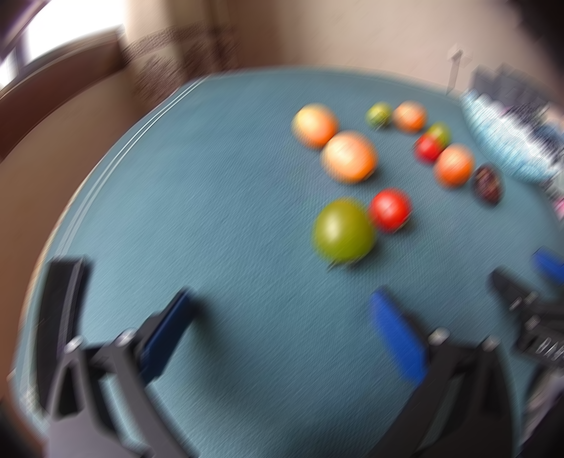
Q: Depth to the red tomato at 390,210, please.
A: roughly 0.125 meters
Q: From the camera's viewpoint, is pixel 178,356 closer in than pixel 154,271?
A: yep
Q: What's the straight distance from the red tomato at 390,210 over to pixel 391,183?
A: roughly 0.053 meters
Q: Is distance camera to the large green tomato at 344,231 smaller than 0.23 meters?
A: yep
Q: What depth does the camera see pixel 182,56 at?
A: roughly 0.492 meters
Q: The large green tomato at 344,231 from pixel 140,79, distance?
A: roughly 0.664 meters
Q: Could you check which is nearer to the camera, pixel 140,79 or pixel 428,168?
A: pixel 428,168
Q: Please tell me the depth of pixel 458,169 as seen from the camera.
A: roughly 0.137 meters
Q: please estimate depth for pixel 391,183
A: roughly 0.163 meters
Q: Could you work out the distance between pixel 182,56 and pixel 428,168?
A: roughly 0.774 meters
